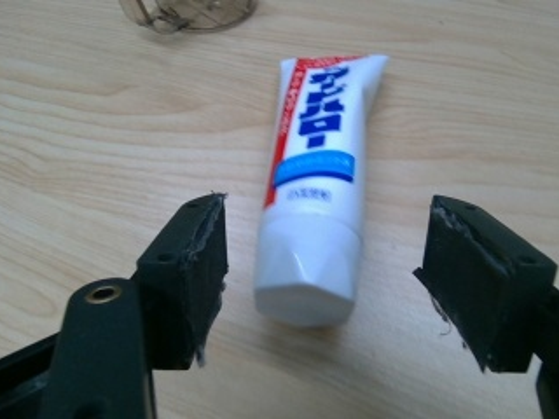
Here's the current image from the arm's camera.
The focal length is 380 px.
What gripper opening do I need for the white toothpaste tube (mm)?
=> 37mm
distance from camera to the white toothpaste tube (mm)?
=> 141mm
